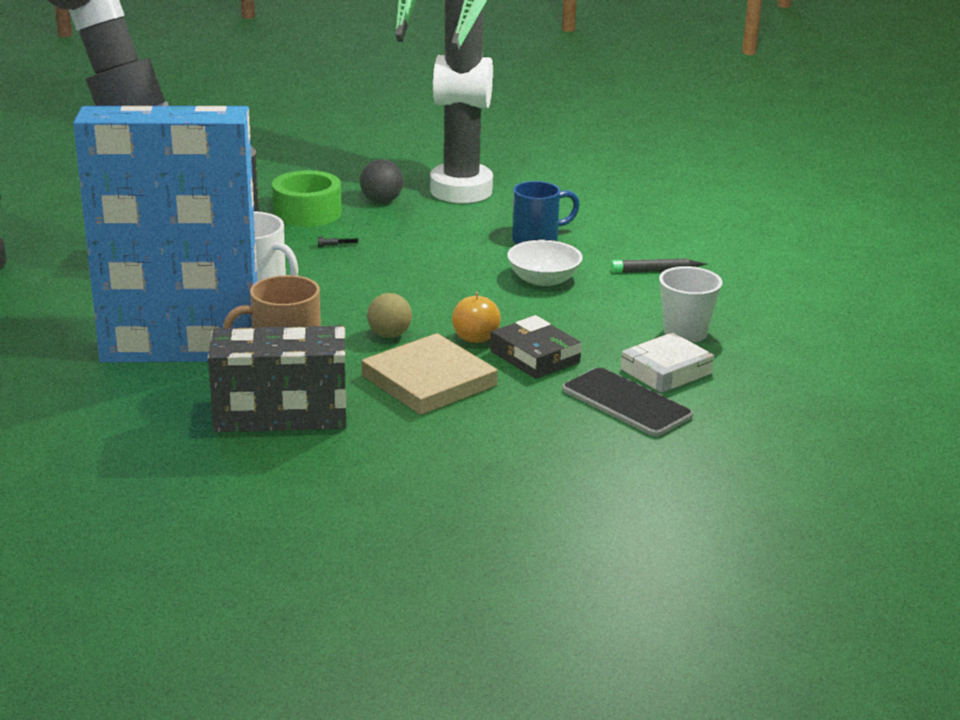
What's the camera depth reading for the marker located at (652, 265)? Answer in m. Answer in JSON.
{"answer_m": 2.12}
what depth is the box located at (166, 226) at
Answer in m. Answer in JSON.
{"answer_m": 1.78}
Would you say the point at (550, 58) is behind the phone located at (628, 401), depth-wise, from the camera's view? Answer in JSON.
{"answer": true}
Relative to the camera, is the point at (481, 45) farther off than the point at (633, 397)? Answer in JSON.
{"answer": true}
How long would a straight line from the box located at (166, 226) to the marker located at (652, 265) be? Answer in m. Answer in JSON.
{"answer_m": 0.70}
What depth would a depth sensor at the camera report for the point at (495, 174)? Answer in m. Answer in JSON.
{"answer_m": 2.44}
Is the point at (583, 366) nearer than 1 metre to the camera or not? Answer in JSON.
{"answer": false}
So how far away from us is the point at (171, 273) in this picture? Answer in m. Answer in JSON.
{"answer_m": 1.81}
